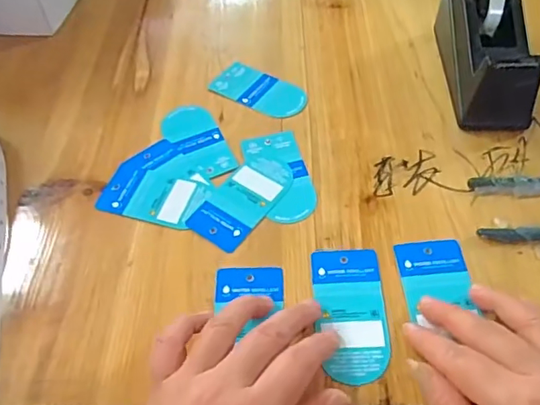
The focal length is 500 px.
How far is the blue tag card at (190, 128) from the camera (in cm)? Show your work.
Edge pixels: (178, 107), (215, 177)
Actual size: about 6.9 cm
Size in the image = sqrt((215 - 178)^2 + (177 - 107)^2) = 79 px
Distance = focal length * actual size / size in the image = 500 * 6.9 / 79 = 43.7 cm
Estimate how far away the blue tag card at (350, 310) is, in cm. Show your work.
Edge pixels: (340, 250), (361, 386)
Actual size: about 9.2 cm
Size in the image = sqrt((361 - 340)^2 + (386 - 250)^2) = 138 px
Distance = focal length * actual size / size in the image = 500 * 9.2 / 138 = 33.3 cm
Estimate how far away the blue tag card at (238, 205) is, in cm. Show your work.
Edge pixels: (276, 161), (207, 240)
Actual size: about 8.3 cm
Size in the image = sqrt((276 - 207)^2 + (240 - 161)^2) = 105 px
Distance = focal length * actual size / size in the image = 500 * 8.3 / 105 = 39.5 cm
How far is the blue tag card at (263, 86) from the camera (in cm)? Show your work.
Edge pixels: (218, 74), (304, 109)
Actual size: about 8.8 cm
Size in the image = sqrt((304 - 218)^2 + (109 - 74)^2) = 93 px
Distance = focal length * actual size / size in the image = 500 * 8.8 / 93 = 47.3 cm
